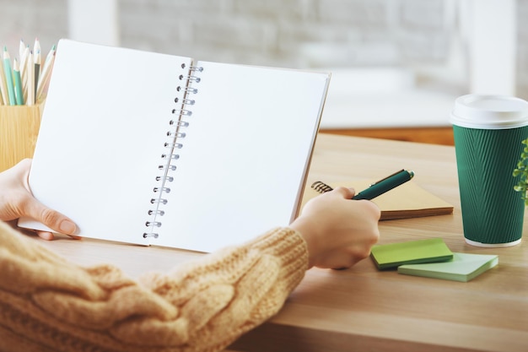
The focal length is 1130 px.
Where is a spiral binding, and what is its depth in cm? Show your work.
Location: (172, 148)
Edge pixels: (150, 235), (192, 67)
Apparent size = √((192 − 150)² + (235 − 67)²) = 173 px
Actual size ≈ 17.6 cm
Distance from the camera = focal length × actual size ÷ apparent size = 1130 × 17.6 ÷ 173 = 115.0 cm
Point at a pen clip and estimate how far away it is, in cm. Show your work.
Location: (387, 177)
Edge pixels: (370, 186), (404, 169)
Apparent size = √((404 − 370)² + (186 − 169)²) = 38 px
Actual size ≈ 3.9 cm
Distance from the camera = focal length × actual size ÷ apparent size = 1130 × 3.9 ÷ 38 = 116.0 cm
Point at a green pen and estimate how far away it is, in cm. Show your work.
Location: (385, 185)
Edge pixels: (352, 198), (413, 172)
Apparent size = √((413 − 352)² + (198 − 172)²) = 66 px
Actual size ≈ 6.6 cm
Distance from the camera = focal length × actual size ÷ apparent size = 1130 × 6.6 ÷ 66 = 113.0 cm
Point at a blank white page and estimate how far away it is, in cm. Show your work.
Location: (104, 138)
Edge pixels: (85, 235), (121, 48)
Apparent size = √((121 − 85)² + (235 − 48)²) = 190 px
Actual size ≈ 19.6 cm
Distance from the camera = focal length × actual size ÷ apparent size = 1130 × 19.6 ÷ 190 = 116.6 cm
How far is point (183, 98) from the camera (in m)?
1.16
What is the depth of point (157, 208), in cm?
113.6
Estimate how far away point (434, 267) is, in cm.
105.9
